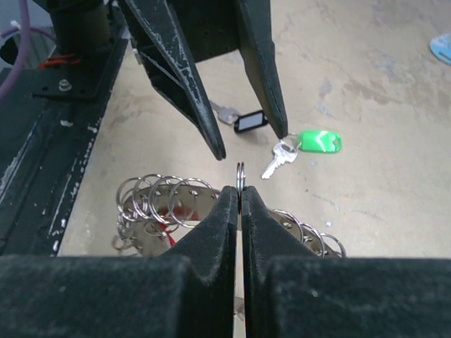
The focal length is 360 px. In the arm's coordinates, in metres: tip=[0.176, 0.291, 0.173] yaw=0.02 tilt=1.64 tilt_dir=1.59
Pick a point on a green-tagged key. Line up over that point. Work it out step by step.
Green-tagged key: pixel (319, 141)
Spot straight below the gripper: (223, 322)
Offset right in the picture ≈ 0.095 m
Offset up in the picture ≈ 0.180 m
Picture right, in the arm's axes = (cos(yaw), sin(yaw)) = (cos(0.02), sin(0.02)) = (1.000, 0.020)
Picture up, in the arm's axes = (-sin(yaw), cos(yaw)) = (-0.020, 1.000)
Move = offset right × picture right + offset up × picture up = 0.095 × (1.000, 0.020) + 0.180 × (-0.020, 1.000) = (0.091, 0.182) m
New position = tip + move = (0.176, 0.291) + (0.091, 0.182) = (0.267, 0.473) m
Length of the move = √(0.091² + 0.182²) = 0.203 m
Lined up before moving (within 0.02 m)? 0.203 ≥ 0.02, so no
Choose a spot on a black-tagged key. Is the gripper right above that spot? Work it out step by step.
Black-tagged key: pixel (248, 122)
Spot straight below the gripper: (223, 322)
Offset right in the picture ≈ 0.020 m
Offset up in the picture ≈ 0.201 m
Picture right, in the arm's axes = (cos(yaw), sin(yaw)) = (cos(0.02), sin(0.02)) = (1.000, 0.020)
Picture up, in the arm's axes = (-sin(yaw), cos(yaw)) = (-0.020, 1.000)
Move = offset right × picture right + offset up × picture up = 0.020 × (1.000, 0.020) + 0.201 × (-0.020, 1.000) = (0.016, 0.201) m
New position = tip + move = (0.176, 0.291) + (0.016, 0.201) = (0.192, 0.492) m
Length of the move = √(0.016² + 0.201²) = 0.202 m
Lined up (within 0.02 m)? 0.202 ≥ 0.02, so no
